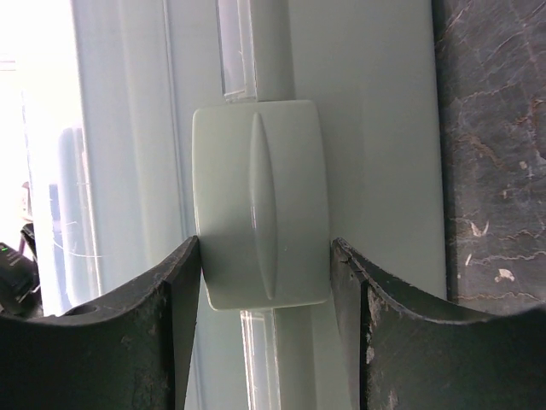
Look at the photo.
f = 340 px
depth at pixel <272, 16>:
0.147 m
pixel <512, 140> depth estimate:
0.147 m
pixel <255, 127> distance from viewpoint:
0.136 m
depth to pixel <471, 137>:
0.170 m
